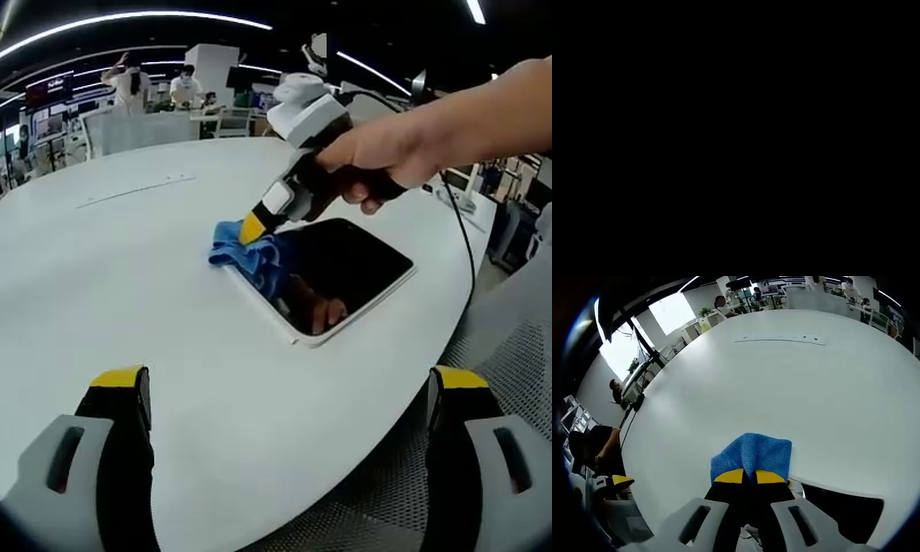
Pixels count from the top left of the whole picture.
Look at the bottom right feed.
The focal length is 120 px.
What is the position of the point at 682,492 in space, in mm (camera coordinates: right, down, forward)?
(-94, 122, 144)

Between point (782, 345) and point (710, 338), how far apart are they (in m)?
0.441

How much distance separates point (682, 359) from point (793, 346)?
0.478 metres

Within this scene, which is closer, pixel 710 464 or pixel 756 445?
pixel 756 445

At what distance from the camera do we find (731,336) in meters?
0.422

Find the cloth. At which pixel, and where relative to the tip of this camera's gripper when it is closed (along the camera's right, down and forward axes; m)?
(753,454), offset (-0.001, -0.020, -0.023)

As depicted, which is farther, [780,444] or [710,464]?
[710,464]

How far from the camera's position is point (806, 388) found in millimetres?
176

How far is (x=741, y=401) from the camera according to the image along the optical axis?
0.668ft

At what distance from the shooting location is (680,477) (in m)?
0.160

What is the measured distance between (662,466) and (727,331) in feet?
2.034

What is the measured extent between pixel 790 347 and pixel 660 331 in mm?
5153

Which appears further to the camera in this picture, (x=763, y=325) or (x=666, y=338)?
(x=666, y=338)

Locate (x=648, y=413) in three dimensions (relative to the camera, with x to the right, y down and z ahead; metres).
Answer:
(-0.320, -0.006, 0.320)

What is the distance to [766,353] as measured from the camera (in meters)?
0.266

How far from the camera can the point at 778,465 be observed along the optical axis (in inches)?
4.17

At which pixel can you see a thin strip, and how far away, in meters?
(779, 338), 0.294 meters

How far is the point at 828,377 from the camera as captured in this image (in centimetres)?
17.2

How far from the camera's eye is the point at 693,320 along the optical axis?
3571mm
